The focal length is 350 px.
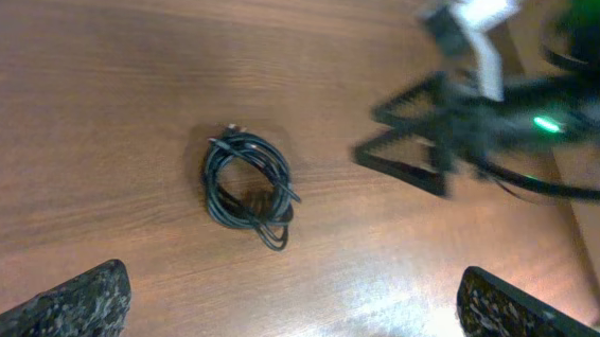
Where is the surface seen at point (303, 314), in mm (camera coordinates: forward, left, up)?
(450, -5, -189)

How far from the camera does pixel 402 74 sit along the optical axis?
0.67m

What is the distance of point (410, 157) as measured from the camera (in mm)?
258

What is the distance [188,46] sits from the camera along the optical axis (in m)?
0.46

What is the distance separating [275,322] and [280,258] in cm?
7.8

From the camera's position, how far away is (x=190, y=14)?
47.4cm

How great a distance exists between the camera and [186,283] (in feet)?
1.28

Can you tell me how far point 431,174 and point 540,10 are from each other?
932mm

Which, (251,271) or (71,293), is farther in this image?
(251,271)

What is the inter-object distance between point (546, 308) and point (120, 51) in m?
0.47

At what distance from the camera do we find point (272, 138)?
1.611 feet

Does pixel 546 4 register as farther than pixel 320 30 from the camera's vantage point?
Yes

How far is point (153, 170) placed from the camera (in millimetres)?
403

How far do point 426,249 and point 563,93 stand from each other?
0.40 metres

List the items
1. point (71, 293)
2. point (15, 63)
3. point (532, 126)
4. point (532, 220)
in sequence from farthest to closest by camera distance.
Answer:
point (532, 220), point (15, 63), point (532, 126), point (71, 293)

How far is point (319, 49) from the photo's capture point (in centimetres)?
57.6

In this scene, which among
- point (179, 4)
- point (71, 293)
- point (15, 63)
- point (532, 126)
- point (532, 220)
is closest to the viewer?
point (71, 293)

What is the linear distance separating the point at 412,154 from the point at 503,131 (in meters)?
0.07

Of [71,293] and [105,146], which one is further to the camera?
[105,146]

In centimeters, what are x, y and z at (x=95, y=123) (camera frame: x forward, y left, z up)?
(38.5, 23.0, 5.1)

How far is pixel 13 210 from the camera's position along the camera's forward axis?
332mm

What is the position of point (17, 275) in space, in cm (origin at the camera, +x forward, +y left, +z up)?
(32.2, 26.5, -10.0)

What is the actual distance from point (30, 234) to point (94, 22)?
253mm
